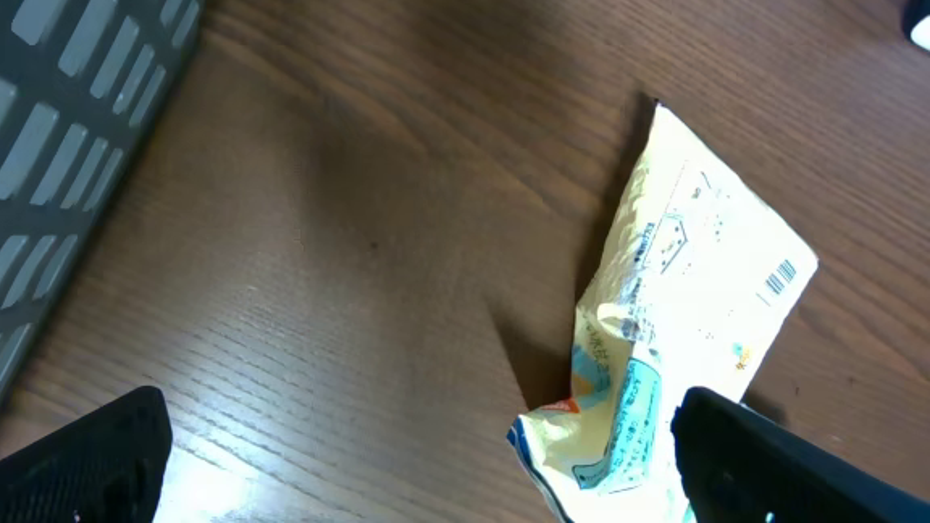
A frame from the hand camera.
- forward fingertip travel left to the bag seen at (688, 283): 5.4 inches
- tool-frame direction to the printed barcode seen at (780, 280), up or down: down
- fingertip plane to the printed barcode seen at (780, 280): 6.1 inches
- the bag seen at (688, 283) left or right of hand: right
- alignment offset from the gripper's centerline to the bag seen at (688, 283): right: 5.0 inches, down: 2.2 inches
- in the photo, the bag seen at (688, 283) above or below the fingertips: above
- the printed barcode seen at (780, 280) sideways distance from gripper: right: 7.3 inches
